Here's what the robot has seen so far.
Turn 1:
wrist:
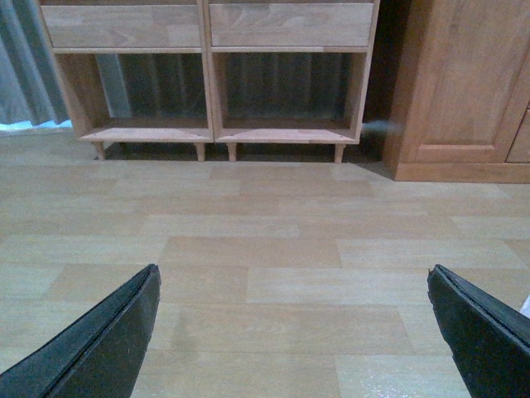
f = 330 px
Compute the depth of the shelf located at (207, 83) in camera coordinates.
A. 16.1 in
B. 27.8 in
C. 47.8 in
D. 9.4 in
C
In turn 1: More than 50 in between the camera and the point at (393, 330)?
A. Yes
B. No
B
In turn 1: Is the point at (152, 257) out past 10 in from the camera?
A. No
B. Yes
B
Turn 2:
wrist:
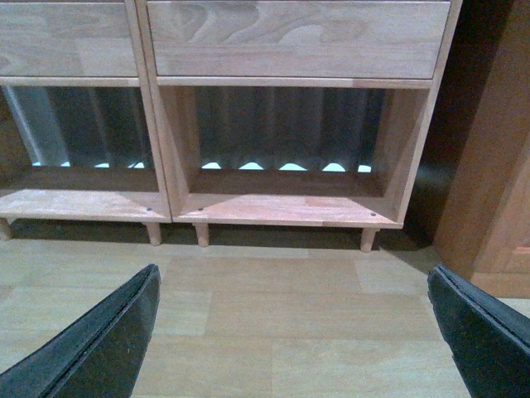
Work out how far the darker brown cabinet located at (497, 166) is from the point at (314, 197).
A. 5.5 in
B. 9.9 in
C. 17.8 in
C
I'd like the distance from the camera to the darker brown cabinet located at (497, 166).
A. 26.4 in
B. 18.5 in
A
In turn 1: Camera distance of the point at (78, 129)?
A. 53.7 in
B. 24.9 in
A
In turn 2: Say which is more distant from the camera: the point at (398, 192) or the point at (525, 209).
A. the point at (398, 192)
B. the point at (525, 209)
A
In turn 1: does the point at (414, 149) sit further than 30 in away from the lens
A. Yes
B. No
A
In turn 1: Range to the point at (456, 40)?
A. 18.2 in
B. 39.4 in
B
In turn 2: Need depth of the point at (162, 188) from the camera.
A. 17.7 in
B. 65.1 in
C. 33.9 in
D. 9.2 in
C
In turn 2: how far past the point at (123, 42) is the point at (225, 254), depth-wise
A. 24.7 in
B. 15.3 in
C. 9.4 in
C
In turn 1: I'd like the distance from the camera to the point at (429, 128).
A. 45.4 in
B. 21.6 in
A
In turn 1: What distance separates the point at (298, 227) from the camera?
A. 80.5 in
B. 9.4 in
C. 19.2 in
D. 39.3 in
D
